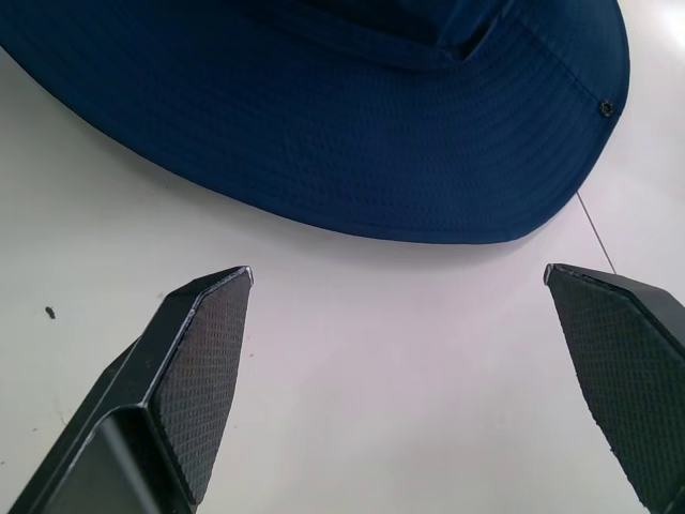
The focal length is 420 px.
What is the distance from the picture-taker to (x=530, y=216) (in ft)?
0.65

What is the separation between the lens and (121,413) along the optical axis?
0.181ft

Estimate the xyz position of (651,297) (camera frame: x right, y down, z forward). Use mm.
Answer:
(54, 7, 72)

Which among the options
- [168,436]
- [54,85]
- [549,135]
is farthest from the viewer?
[549,135]

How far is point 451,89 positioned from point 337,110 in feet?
0.19

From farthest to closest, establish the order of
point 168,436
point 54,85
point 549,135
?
1. point 549,135
2. point 54,85
3. point 168,436

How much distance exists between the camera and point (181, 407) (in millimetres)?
63

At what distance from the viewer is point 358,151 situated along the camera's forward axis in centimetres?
16.4

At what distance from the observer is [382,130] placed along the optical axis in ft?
0.56

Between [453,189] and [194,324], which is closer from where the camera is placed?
[194,324]

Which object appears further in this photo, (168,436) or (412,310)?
(412,310)

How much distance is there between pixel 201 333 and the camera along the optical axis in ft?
0.23

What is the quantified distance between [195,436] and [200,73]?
0.13 metres

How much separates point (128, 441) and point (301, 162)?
116 mm

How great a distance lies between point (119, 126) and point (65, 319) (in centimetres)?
6.6

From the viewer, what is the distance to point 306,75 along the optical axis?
0.533 ft

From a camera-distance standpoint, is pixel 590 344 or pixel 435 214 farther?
pixel 435 214

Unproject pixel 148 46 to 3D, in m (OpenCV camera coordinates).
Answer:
(-0.066, -0.074, 0.146)

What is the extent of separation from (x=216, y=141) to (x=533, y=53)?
0.549 feet

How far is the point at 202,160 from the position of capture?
0.15 m

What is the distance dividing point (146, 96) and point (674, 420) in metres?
0.16

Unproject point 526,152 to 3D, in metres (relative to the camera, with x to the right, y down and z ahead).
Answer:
(0.090, -0.050, 0.200)

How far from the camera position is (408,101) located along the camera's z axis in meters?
0.18
